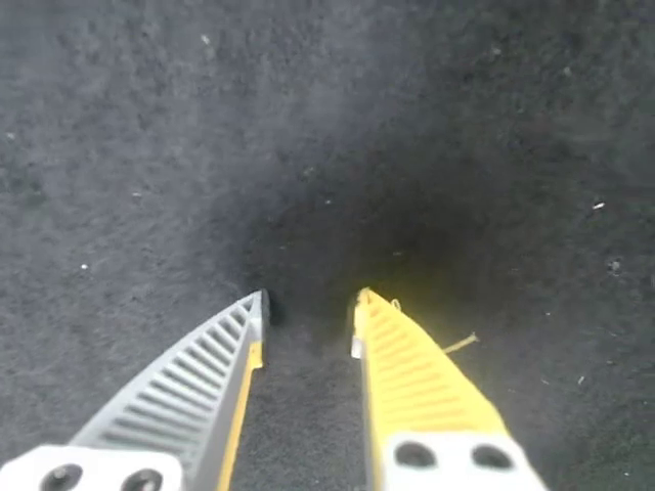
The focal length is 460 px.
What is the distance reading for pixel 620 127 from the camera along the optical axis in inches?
4.87

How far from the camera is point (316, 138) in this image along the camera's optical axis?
12.7 cm

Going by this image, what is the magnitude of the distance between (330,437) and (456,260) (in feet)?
0.284

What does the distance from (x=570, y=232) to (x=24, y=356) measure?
183 mm

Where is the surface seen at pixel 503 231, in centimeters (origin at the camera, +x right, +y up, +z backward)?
(5.5, 0.2, -13.8)

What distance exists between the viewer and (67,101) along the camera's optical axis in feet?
0.405

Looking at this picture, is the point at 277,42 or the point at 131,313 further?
the point at 131,313

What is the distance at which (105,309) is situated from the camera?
0.503 feet

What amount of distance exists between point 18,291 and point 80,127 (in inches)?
2.42

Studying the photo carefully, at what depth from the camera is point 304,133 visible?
0.415ft

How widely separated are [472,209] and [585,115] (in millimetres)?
37

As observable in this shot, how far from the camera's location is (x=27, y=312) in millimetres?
154

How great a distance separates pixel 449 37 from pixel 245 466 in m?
0.169

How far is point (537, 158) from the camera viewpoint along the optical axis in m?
0.128

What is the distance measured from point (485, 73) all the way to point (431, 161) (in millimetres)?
25

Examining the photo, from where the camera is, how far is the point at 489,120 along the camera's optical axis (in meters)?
0.123

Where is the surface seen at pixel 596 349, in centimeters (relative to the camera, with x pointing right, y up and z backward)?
(9.4, -3.7, -15.7)

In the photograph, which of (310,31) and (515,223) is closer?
(310,31)

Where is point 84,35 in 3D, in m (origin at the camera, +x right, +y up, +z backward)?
(-0.058, 0.051, -0.116)

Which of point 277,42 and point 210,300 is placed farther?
point 210,300

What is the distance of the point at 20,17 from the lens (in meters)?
0.114
